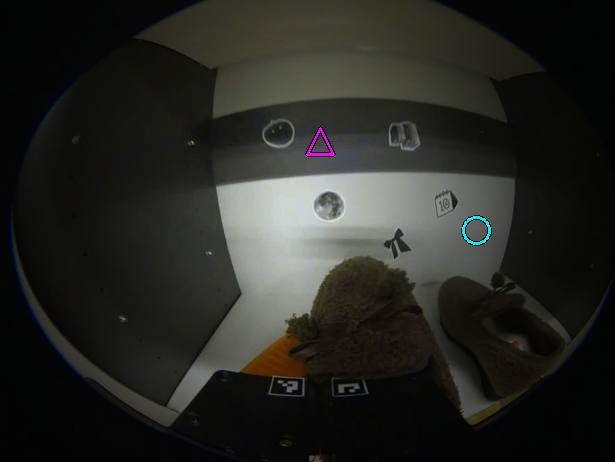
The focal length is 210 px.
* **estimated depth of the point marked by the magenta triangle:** 233 mm.
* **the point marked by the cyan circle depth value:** 245 mm.
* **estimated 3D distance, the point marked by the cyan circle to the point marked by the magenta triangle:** 282 mm.
